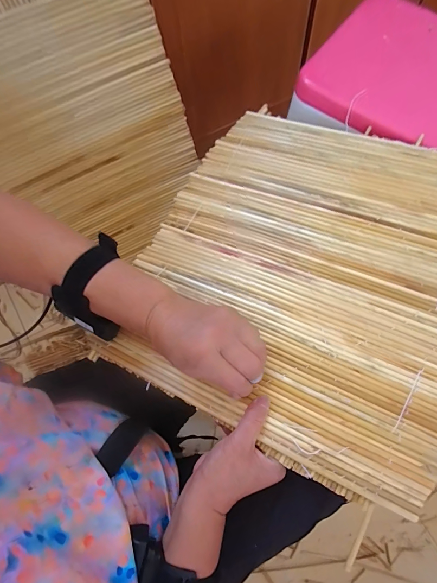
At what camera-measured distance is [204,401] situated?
0.32 metres

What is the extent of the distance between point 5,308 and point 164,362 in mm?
694

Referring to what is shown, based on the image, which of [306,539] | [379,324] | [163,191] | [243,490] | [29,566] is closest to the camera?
[29,566]

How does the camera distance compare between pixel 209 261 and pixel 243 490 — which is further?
pixel 209 261

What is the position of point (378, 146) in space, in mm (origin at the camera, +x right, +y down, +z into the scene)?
(221, -184, 451)

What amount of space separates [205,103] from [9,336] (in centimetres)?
75.9

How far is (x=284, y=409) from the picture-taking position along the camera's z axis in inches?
11.67

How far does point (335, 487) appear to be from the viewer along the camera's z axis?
0.25 metres

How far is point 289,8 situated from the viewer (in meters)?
0.81

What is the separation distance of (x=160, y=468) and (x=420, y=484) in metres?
0.27

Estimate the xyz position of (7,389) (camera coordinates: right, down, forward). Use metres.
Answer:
(-0.183, 0.093, 0.287)

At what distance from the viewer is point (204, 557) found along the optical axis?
0.817 feet

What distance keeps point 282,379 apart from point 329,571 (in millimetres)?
578

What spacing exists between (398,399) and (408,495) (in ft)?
0.27

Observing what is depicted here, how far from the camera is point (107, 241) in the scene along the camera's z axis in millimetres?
339

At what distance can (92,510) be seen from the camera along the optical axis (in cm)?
25.9

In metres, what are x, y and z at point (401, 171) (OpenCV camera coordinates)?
(0.239, -0.144, 0.419)

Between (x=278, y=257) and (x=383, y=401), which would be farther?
(x=278, y=257)

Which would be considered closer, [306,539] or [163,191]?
[306,539]

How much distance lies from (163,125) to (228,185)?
34.1 cm

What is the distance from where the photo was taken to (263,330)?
1.137ft

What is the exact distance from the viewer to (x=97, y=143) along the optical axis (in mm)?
706

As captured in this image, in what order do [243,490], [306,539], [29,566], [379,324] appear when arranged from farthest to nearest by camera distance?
[306,539] > [379,324] > [243,490] > [29,566]
